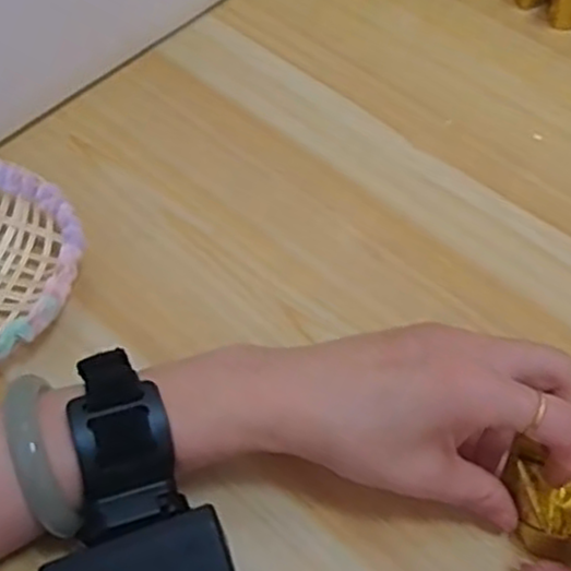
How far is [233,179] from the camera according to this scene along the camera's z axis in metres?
0.445

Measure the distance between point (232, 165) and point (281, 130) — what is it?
3.9 cm

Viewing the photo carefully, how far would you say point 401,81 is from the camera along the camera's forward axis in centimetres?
50.0

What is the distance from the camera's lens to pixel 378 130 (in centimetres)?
46.8

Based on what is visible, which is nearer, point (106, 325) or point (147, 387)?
point (147, 387)

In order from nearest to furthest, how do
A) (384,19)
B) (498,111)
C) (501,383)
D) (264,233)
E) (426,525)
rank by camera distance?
(501,383), (426,525), (264,233), (498,111), (384,19)

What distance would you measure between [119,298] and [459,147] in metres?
0.220

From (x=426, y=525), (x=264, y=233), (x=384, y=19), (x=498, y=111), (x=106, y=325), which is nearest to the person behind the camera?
(x=426, y=525)

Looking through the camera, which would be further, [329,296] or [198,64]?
[198,64]

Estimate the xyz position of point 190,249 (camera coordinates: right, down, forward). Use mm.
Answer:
(-51, -19, 413)

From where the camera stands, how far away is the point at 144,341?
0.383m

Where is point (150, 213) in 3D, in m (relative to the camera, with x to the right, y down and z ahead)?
(-0.075, -0.040, 0.424)

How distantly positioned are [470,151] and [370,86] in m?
0.077

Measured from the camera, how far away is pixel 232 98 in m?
0.480

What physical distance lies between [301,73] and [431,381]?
269mm

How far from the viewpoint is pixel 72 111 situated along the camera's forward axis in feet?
1.542

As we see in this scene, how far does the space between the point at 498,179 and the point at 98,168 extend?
0.231 meters

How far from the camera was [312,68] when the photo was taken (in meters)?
0.501

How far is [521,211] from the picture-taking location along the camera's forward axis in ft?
1.464

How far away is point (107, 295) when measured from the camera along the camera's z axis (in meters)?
0.392

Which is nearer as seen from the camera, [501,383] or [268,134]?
[501,383]

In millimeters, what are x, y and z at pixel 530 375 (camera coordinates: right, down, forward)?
(98, 36, 316)

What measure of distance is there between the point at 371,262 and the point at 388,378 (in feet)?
0.424
